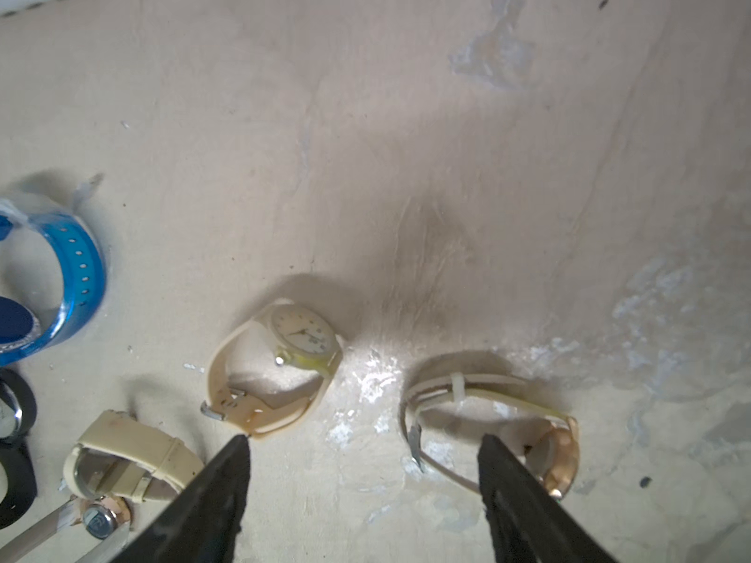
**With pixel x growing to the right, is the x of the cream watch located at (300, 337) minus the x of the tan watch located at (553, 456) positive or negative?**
negative

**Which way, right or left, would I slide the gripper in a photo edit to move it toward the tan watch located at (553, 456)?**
right

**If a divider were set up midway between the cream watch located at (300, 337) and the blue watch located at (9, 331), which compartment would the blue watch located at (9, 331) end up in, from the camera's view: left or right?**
left

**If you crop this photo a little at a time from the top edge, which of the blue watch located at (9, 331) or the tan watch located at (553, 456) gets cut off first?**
the blue watch

